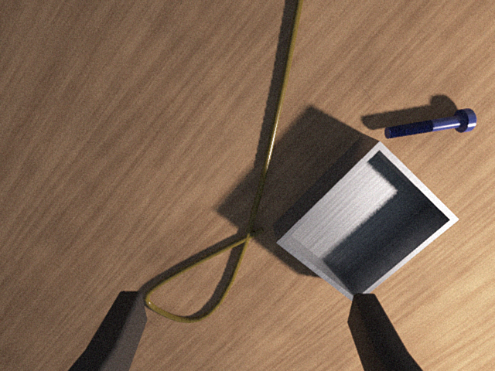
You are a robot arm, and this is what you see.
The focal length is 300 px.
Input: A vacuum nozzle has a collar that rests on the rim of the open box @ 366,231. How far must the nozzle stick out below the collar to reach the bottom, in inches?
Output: roughly 0.9 in
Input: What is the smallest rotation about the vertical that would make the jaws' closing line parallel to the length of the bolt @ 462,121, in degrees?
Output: roughly 10 degrees
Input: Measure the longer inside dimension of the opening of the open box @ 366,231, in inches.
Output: roughly 3.3 in
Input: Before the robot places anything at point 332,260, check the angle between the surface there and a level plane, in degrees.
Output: roughly 1 degree
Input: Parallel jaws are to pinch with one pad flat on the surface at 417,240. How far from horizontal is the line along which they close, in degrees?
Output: roughly 1 degree
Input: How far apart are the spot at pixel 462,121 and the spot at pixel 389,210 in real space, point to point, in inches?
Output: roughly 2.9 in
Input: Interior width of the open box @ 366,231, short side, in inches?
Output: roughly 2.9 in
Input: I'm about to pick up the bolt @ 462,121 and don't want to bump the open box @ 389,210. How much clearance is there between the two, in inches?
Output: roughly 0.3 in
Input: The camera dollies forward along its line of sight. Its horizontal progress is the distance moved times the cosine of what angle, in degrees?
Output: roughly 70 degrees
